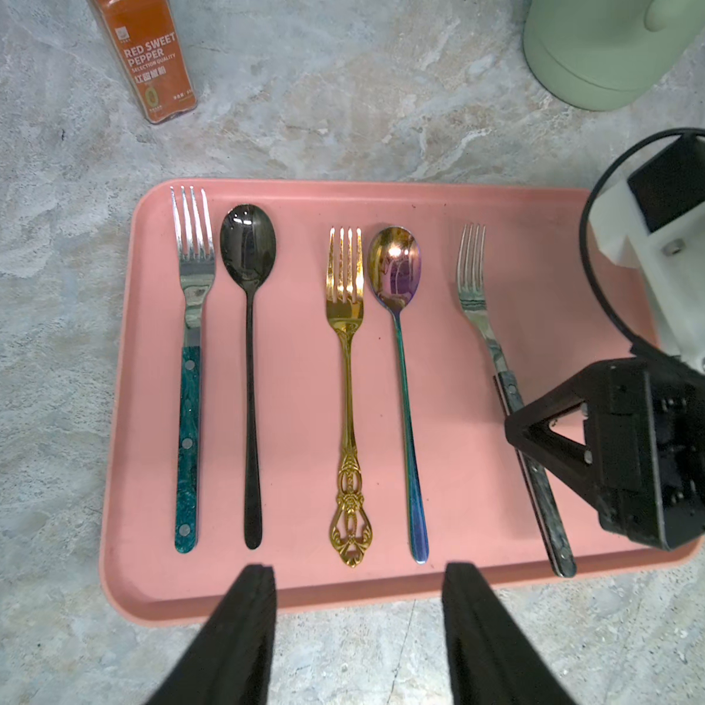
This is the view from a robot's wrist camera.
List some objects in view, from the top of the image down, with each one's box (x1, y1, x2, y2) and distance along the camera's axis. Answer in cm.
- pink tray: [99, 179, 699, 625], 30.0 cm
- black spoon: [220, 204, 276, 549], 26.9 cm
- gold fork: [326, 227, 372, 568], 24.2 cm
- iridescent spoon: [367, 227, 429, 564], 27.6 cm

